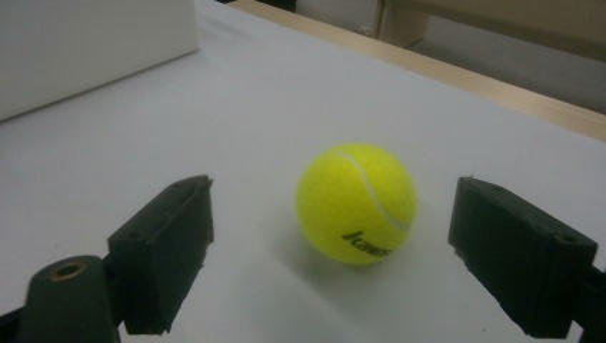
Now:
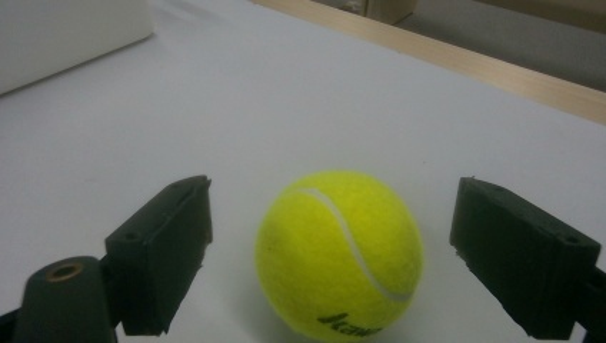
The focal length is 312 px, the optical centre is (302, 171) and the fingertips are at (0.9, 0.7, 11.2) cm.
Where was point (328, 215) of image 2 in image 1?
[351, 165]
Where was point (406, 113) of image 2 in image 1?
[411, 117]
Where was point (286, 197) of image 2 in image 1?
[320, 158]
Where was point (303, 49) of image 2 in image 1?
[325, 64]
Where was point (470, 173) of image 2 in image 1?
[469, 173]
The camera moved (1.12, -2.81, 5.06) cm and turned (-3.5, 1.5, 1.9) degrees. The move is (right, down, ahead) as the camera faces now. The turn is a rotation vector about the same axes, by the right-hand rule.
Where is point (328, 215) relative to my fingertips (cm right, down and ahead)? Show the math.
Same point in image 1: (351, 165)
Lens distortion: small
Without the rotation = (351, 165) rotated by (3.5, -1.5, -1.9) degrees = (342, 144)
Disparity in y = 144 - 215 = -71 px
Pixels from centre = 144 - 171 = -27 px
Depth = (focal length * move down - pixels from centre * move ahead) / disparity = (312 * (-2.81) - (-27) * 5.06) / (-71) = (-876.72 - (-136.62)) / (-71) = -740.1 / (-71) = 10.4 cm
Right of the camera = (x - centre x) * depth / focal length = (328 - 302) * 10.4 / 312 = 0.9 cm
Down from the camera = (y - centre y) * depth / focal length = (215 - 171) * 10.4 / 312 = 1.5 cm
Offset = (right, down, depth) - fingertips = (0.9, 1.5, 10.4) - (0.9, 0.7, 11.2) = (0.0, 0.8, -0.8) cm
Would the fingertips close on that exact spot? yes
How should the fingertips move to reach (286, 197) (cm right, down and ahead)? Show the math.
Same point in image 1: (320, 158)
Lens distortion: small
Without the rotation = (320, 158) rotated by (3.5, -1.5, -1.9) degrees = (311, 138)
Disparity in y = 138 - 197 = -59 px
Pixels from centre = 138 - 171 = -33 px
Depth = (focal length * move down - pixels from centre * move ahead) / disparity = (312 * (-2.81) - (-33) * 5.06) / (-59) = (-876.72 - (-166.98)) / (-59) = -709.74 / (-59) = 12.0 cm
Right of the camera = (x - centre x) * depth / focal length = (286 - 302) * 12.0 / 312 = -0.6 cm
Down from the camera = (y - centre y) * depth / focal length = (197 - 171) * 12.0 / 312 = 1.0 cm
Offset = (right, down, depth) - fingertips = (-0.6, 1.0, 12.0) - (0.9, 0.7, 11.2) = (-1.5, 0.3, 0.8) cm
Would the fingertips close on that exact spot? maybe
